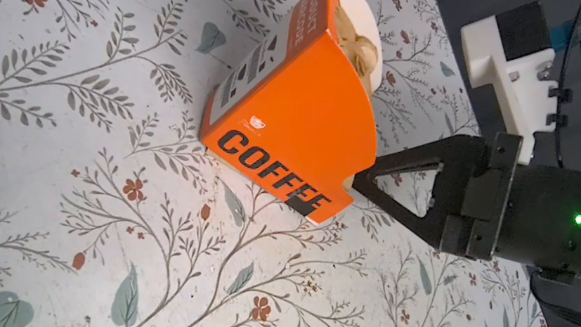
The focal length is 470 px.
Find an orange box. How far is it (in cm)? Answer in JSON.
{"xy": [289, 122], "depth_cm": 27.8}
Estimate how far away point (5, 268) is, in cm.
22.1
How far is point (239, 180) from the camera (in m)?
0.32
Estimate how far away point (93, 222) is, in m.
0.25
